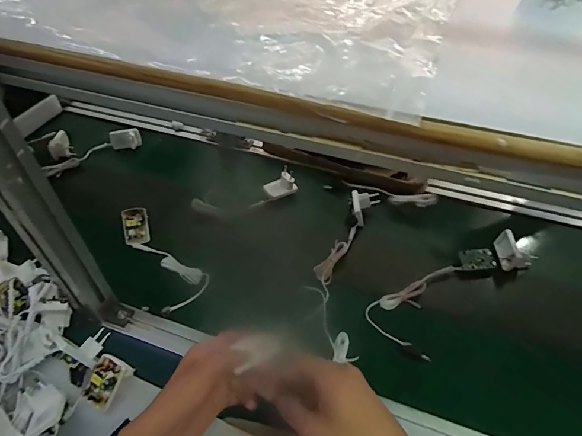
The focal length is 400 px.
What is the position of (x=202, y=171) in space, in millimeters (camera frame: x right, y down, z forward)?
(-219, -115, 990)

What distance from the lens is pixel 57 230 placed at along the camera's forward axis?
485mm

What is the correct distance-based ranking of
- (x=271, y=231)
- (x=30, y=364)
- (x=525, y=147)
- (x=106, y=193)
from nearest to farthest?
(x=525, y=147)
(x=30, y=364)
(x=271, y=231)
(x=106, y=193)

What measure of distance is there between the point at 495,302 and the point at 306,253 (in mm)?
353

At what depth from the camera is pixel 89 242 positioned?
91.4cm

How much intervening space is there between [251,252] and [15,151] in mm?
487

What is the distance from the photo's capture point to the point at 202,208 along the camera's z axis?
719 millimetres

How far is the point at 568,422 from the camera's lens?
0.582 m

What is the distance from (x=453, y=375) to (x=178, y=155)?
29.10 inches

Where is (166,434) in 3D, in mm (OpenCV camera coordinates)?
(-124, 215, 397)

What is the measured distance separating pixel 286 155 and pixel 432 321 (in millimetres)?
436

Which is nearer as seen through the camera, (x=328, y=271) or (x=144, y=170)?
(x=328, y=271)

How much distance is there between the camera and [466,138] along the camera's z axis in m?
0.227

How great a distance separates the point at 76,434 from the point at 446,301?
0.618 metres

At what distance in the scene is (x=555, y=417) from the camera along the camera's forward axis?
0.595m

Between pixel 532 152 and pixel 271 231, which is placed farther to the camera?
pixel 271 231

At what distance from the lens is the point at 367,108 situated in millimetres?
240

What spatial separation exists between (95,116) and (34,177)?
65.7 centimetres

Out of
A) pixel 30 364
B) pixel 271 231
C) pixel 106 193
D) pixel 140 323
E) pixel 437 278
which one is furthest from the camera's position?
pixel 106 193

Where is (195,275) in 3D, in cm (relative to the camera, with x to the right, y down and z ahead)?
(-15.1, 9.1, 63.2)

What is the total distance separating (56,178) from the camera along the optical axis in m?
0.822

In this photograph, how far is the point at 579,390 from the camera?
1.924 ft
